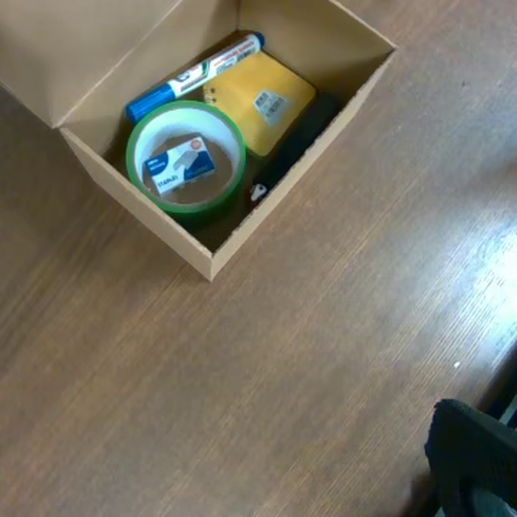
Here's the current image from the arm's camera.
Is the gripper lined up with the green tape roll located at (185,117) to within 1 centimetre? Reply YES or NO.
NO
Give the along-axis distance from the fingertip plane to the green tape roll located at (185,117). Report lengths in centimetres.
30.7 centimetres
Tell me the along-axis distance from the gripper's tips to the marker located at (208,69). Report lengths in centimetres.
33.2 centimetres
